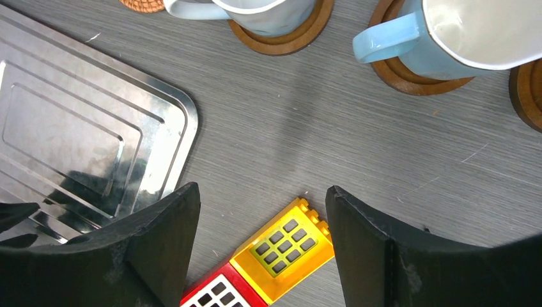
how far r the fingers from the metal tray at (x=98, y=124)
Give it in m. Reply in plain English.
The distance from the fingertips to the metal tray at (x=98, y=124) is 0.287m.
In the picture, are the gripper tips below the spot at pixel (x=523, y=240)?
No.
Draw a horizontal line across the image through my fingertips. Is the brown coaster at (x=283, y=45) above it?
Yes.
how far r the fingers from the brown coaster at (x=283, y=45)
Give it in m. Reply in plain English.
The distance from the fingertips to the brown coaster at (x=283, y=45) is 0.179m.
